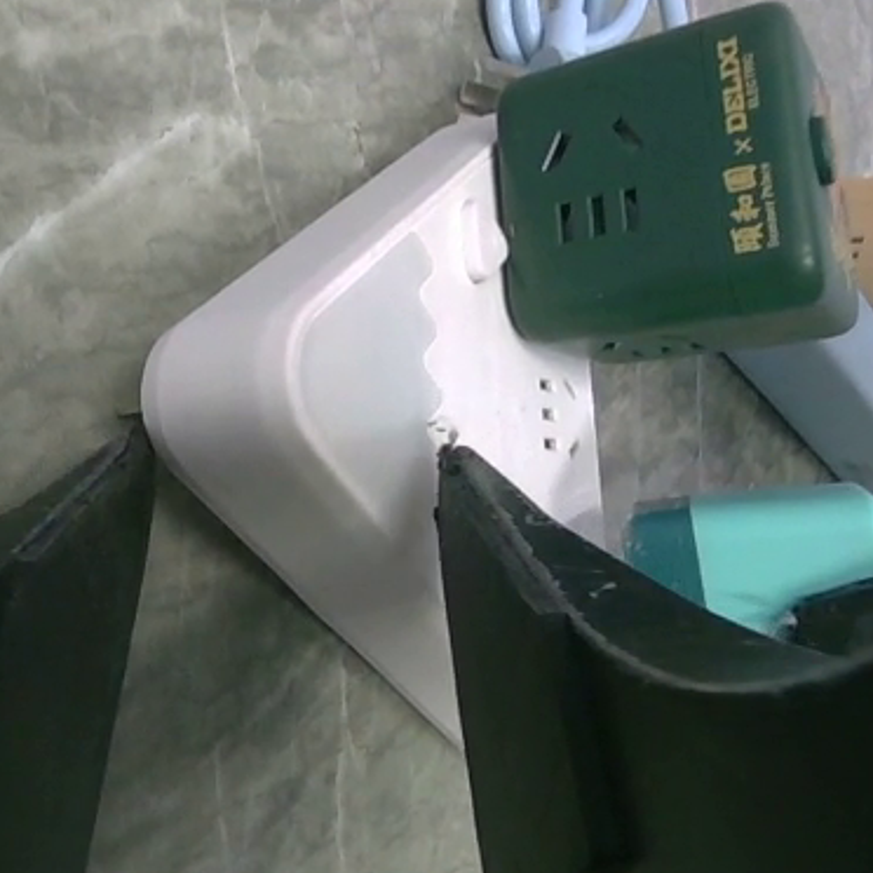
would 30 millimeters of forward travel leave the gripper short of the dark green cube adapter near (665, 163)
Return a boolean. true
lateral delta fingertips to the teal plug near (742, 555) right by 8.0 centimeters
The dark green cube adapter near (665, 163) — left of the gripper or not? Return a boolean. false
